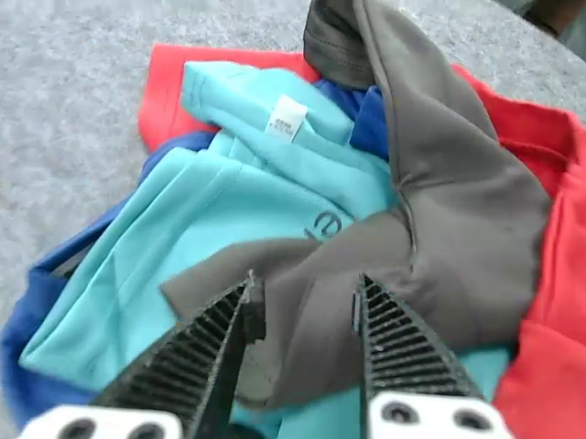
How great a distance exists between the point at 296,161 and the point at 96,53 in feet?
0.566

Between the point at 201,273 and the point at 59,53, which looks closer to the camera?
the point at 201,273

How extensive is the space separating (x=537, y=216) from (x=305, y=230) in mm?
114

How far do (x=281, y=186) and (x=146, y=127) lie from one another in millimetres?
113

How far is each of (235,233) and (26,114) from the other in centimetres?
17.6

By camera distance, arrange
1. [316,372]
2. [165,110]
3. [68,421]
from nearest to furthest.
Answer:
[68,421], [316,372], [165,110]

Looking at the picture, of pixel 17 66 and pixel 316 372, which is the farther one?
pixel 17 66

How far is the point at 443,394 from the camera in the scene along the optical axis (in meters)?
0.083

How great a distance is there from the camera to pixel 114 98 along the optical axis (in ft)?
0.899

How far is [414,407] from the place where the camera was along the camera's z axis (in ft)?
0.245

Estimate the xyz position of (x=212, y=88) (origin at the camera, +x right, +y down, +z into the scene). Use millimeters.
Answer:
(-44, -74, 227)

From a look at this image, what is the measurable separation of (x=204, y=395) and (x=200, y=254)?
11.8 centimetres

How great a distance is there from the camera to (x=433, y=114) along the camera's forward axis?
19.3 centimetres

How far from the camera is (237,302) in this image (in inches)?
4.73

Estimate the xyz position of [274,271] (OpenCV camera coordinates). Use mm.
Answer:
(-8, 22, 185)

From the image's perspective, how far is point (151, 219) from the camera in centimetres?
19.5

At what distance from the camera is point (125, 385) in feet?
0.272

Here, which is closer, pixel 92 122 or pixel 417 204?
pixel 417 204

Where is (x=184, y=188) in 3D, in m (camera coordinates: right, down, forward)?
(-0.052, -0.016, 0.198)

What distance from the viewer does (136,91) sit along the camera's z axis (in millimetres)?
279

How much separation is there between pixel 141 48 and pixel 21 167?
112 millimetres

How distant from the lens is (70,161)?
0.260 metres

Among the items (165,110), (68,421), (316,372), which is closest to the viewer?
(68,421)
